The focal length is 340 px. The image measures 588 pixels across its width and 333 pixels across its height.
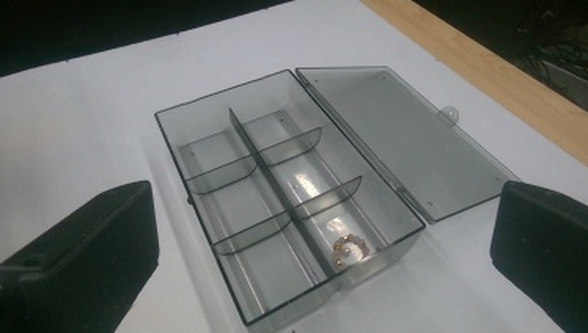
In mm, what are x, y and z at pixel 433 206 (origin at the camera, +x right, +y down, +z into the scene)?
(111, 32, 275)

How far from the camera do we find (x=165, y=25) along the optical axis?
18.82 inches

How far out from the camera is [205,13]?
1.619 ft

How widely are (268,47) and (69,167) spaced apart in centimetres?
25.0

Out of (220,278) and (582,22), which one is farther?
(582,22)

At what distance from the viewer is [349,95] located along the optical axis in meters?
0.35

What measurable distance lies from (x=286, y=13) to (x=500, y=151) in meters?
0.32

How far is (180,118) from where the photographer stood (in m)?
0.28

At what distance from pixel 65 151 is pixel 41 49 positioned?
220 millimetres

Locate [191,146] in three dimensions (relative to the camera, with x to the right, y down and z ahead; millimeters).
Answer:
(-94, -18, 308)

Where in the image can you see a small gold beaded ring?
(345, 250)

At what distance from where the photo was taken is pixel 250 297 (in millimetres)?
226

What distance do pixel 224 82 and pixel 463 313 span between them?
30.2cm

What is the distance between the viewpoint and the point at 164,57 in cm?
39.7

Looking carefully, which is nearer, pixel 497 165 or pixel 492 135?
pixel 497 165

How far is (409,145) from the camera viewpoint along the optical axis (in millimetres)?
315

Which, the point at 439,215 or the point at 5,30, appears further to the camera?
the point at 5,30

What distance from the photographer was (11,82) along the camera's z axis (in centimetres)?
36.0
